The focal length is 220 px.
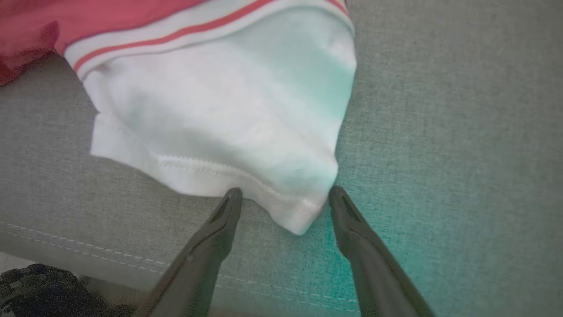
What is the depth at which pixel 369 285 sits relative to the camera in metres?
0.07

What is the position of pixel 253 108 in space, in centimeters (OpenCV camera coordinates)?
(-1.3, -3.0, 9.7)

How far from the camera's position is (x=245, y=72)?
0.10m

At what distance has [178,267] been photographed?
67 millimetres

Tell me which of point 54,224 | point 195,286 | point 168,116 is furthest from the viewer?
point 54,224

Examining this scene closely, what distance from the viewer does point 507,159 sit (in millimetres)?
100

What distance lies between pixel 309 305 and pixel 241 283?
0.115 ft

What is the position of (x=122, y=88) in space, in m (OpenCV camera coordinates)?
(-0.073, -0.040, 0.097)

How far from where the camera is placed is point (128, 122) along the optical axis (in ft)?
0.33

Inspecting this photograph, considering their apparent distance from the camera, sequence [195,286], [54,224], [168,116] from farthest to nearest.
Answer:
[54,224], [168,116], [195,286]

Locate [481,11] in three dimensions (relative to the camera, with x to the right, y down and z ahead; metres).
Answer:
(0.109, -0.090, 0.110)

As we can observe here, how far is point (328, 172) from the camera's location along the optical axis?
95mm

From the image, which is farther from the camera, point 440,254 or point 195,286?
point 440,254

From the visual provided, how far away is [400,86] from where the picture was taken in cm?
10.7

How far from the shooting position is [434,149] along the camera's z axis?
0.339ft

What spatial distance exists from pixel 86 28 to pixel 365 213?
16.6 cm

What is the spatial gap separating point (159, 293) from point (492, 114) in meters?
0.16

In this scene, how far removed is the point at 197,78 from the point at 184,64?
0.01m

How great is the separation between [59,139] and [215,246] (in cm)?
12.4

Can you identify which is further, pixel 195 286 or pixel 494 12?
pixel 494 12

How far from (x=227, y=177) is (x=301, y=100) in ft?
0.17

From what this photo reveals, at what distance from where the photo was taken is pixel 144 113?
0.10 meters
